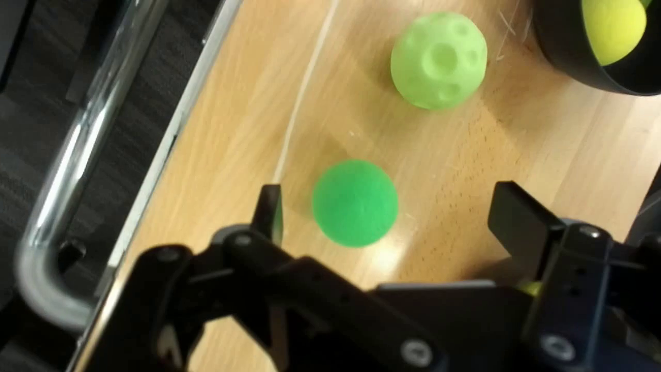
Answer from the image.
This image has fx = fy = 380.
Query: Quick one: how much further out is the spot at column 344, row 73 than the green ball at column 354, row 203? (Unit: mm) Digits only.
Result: 44
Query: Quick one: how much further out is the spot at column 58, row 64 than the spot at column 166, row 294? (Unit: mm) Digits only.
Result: 826
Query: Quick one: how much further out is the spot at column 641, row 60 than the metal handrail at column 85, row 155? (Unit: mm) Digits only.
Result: 77
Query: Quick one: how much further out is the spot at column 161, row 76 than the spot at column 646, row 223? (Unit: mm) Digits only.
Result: 572
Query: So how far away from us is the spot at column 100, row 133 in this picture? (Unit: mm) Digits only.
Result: 249
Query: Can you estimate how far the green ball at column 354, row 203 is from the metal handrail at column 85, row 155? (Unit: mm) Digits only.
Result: 178
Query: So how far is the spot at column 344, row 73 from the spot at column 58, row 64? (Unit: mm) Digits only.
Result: 945
